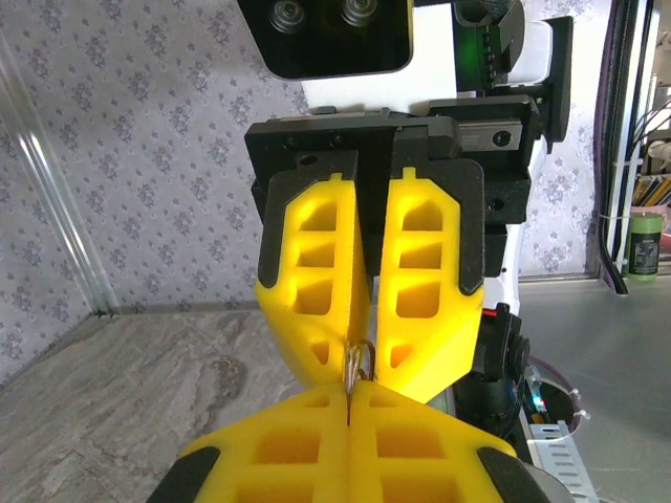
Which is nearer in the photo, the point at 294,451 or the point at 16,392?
the point at 294,451

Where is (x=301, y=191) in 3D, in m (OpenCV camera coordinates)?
(-0.012, -0.018, 0.122)

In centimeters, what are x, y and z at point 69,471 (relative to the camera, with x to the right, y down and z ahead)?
(-33.2, 26.8, 49.8)

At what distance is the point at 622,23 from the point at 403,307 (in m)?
0.662

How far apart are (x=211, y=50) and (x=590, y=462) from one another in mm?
771

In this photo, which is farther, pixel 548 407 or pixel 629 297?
pixel 629 297

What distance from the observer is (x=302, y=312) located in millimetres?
112

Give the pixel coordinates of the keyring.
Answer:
[355, 362]

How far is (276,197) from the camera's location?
122 mm

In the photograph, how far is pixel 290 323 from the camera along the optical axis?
10.4cm

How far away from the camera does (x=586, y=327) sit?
0.603 m

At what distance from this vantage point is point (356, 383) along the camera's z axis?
0.087m

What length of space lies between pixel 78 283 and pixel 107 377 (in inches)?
12.67

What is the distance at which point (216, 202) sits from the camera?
795mm

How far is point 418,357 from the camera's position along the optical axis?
96 mm

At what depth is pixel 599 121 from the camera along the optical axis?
61.5 cm

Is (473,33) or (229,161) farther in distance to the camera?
(229,161)

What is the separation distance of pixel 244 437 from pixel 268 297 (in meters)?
0.045
